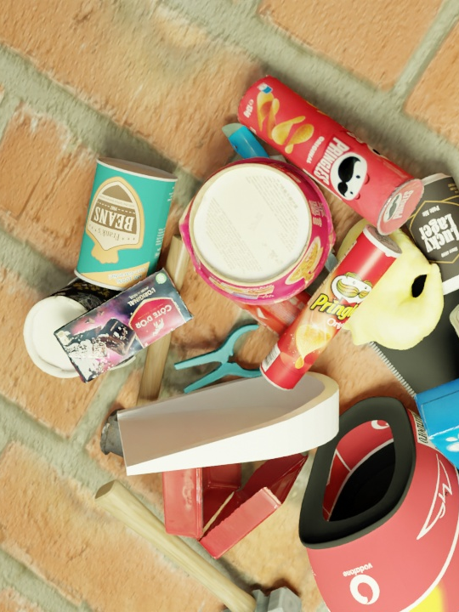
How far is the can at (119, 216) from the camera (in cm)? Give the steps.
Opposite edges: (137, 162), (111, 289)
Actual size parallel to the image plane ≈ 16.2 cm
Size in the image = √((137 - 111)² + (289 - 162)²) = 130 px
Focal length ≈ 780 px
Distance from the camera = focal length × actual size / size in the image = 780 × 16.2 / 130 = 97.2 cm
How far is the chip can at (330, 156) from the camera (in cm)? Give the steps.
Opposite edges: (249, 87), (412, 213)
Actual size parallel to the image plane ≈ 23.5 cm
Size in the image = √((412 - 249)² + (213 - 87)²) = 206 px
Distance from the camera = focal length × actual size / size in the image = 780 × 23.5 / 206 = 89.0 cm
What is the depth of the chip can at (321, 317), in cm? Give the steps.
Opposite edges: (387, 235), (269, 382)
Actual size parallel to the image plane ≈ 21.7 cm
Size in the image = √((387 - 269)² + (382 - 235)²) = 189 px
Distance from the camera = focal length × actual size / size in the image = 780 × 21.7 / 189 = 89.6 cm
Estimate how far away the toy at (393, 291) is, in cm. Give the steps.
Opposite edges: (363, 219), (363, 345)
Actual size parallel to the image plane ≈ 15.0 cm
Size in the image = 345 - 219 = 126 px
Distance from the camera = focal length × actual size / size in the image = 780 × 15.0 / 126 = 92.9 cm
